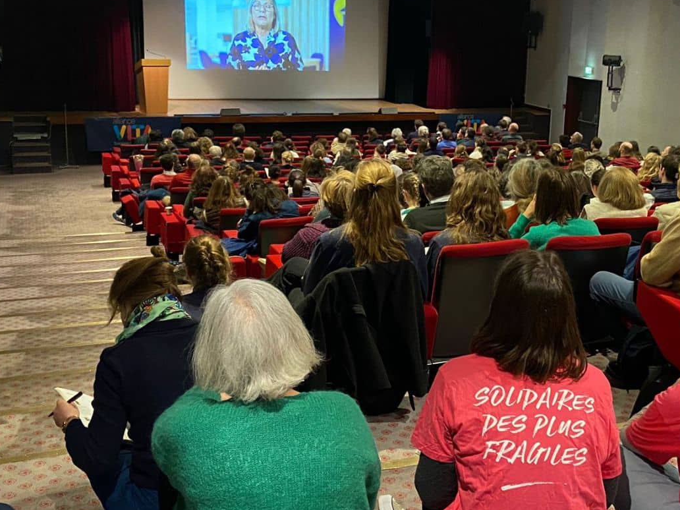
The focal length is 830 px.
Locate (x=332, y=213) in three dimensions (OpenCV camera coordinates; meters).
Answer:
(-0.03, -0.20, 4.10)

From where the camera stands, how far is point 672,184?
656cm

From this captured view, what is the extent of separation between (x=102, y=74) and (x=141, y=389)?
17.0 m

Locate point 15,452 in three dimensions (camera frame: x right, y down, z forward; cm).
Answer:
(-133, 81, 357)

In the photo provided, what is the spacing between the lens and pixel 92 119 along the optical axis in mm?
16817

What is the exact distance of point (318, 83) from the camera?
20.6m

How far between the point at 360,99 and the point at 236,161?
10.9 m

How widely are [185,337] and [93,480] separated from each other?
509 millimetres

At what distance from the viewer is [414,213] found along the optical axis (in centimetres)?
453

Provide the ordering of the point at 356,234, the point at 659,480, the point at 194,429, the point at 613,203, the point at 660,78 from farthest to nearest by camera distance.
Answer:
the point at 660,78 → the point at 613,203 → the point at 356,234 → the point at 659,480 → the point at 194,429

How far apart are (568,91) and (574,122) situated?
74 centimetres

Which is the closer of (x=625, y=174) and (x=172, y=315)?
(x=172, y=315)

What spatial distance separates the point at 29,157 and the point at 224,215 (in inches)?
438

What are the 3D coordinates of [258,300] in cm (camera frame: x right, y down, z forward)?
(-18, 10, 184)

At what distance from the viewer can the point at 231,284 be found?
192cm

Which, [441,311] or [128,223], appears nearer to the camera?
[441,311]

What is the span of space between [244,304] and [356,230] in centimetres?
149

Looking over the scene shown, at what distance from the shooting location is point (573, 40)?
18814 millimetres

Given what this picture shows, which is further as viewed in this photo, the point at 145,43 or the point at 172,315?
the point at 145,43

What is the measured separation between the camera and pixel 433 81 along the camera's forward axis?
20208mm

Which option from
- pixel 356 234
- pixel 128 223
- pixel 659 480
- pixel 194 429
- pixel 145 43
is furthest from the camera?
pixel 145 43

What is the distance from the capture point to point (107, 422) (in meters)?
2.35

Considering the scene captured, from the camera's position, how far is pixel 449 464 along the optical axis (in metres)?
2.01
